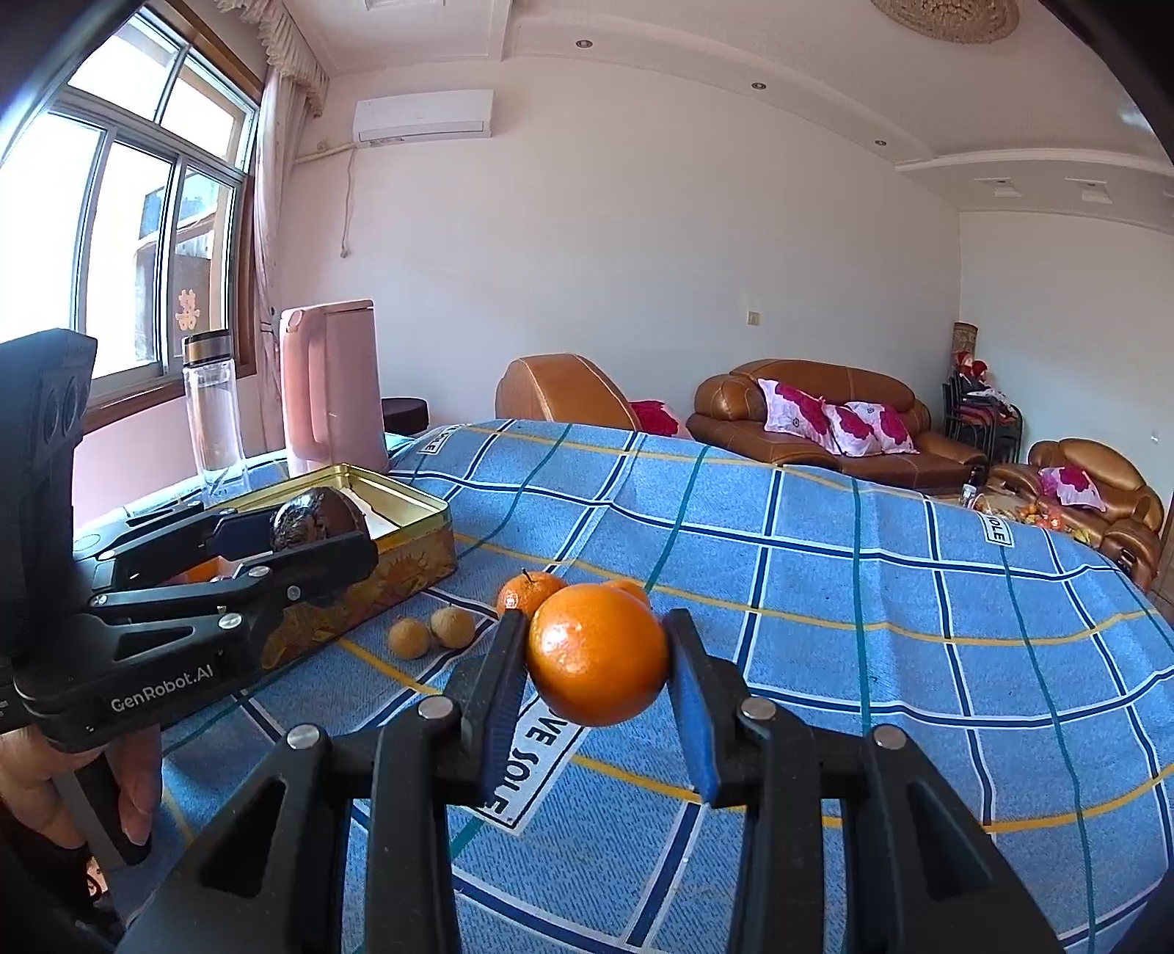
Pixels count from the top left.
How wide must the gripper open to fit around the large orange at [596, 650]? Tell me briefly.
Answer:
Close to 3.3 cm.
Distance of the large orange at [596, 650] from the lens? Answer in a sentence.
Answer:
Its depth is about 9.5 cm.
